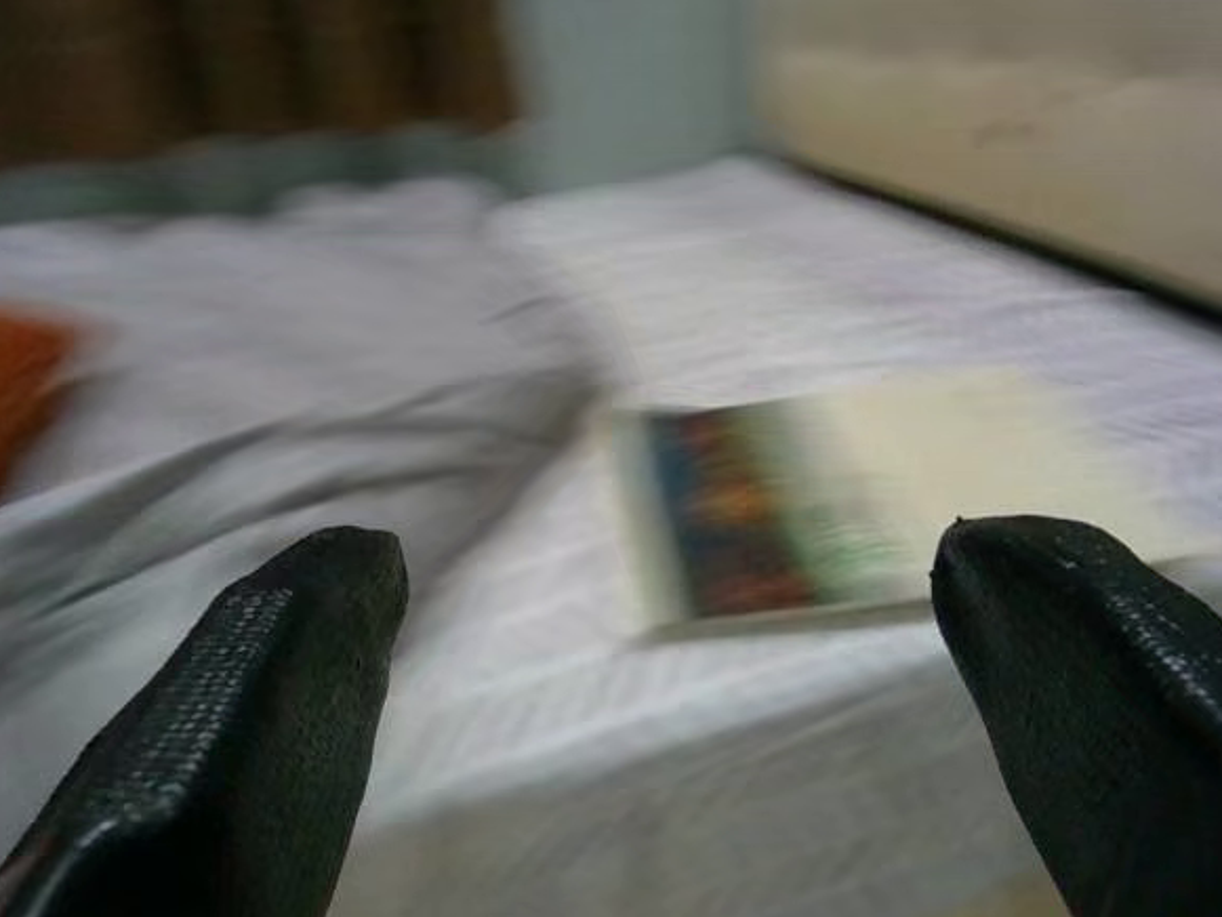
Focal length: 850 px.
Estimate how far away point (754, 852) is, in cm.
41.6
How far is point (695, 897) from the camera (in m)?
0.418
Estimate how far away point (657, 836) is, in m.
0.396
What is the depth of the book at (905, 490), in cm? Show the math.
Actual span ≈ 29.6 cm
Edges: (625, 527), (1121, 463)
Span in pixels = √((1121 − 625)² + (527 − 463)²) = 500 px
Distance from the camera = focal length × actual span / span in pixels = 850 × 29.6 / 500 = 50.3 cm
